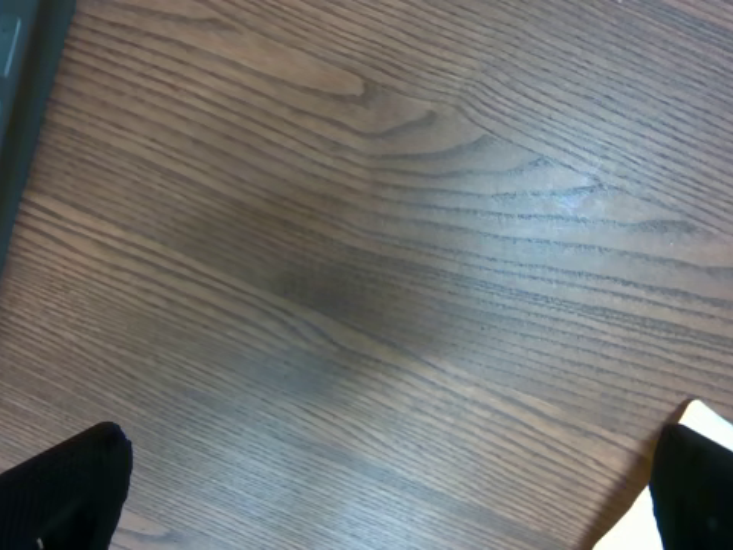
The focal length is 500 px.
<question>From this vantage point, how far off is the spot at pixel <541, 521>? Give it in inches. Return JSON.</question>
<answer>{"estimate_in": 11.1}</answer>
<question>Tell me the distance from the camera to the spot at pixel <437, 344>. Give it in inches. Return JSON.</question>
<answer>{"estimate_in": 10.7}</answer>
<question>Checking: how far is the spot at pixel <345, 90> from my camera right now? Give it in inches. Return JSON.</question>
<answer>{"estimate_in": 10.1}</answer>
<question>distance camera the spot at pixel <271, 284>
Give it in inches. Return JSON.</question>
<answer>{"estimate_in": 10.8}</answer>
<question>Give me the depth of the spot at pixel <541, 219>. Give it in inches. Return JSON.</question>
<answer>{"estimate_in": 10.2}</answer>
<question>I'm wondering how far the spot at pixel <541, 219> is from the spot at pixel <92, 170>. Give it in inches. Return JSON.</question>
<answer>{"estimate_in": 9.6}</answer>
<question>Is the spot at pixel <353, 527> nearer than 20 in to the camera or not? Return JSON.</question>
<answer>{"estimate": true}</answer>
<question>What is the direct line distance between the spot at pixel <353, 527> and the spot at pixel <345, 90>? Give it in inches. Return JSON.</question>
<answer>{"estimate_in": 9.7}</answer>
